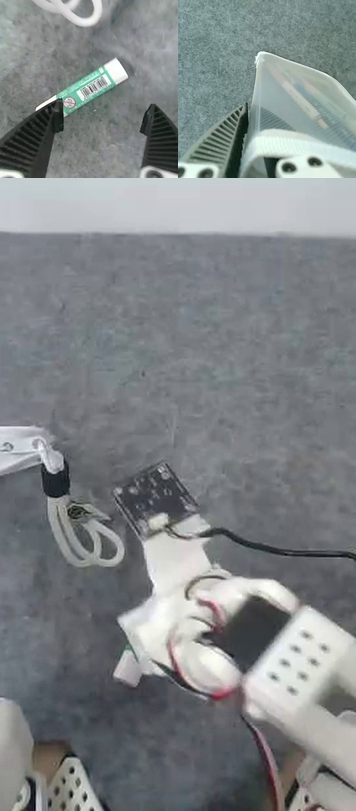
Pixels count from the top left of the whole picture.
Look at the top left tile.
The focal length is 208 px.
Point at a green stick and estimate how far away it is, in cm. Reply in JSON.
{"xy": [85, 87], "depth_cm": 17.2}
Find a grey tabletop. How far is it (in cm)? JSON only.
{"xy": [169, 30], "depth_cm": 18.1}
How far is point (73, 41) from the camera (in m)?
0.195
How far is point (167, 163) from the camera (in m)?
0.084
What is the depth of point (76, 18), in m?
0.196
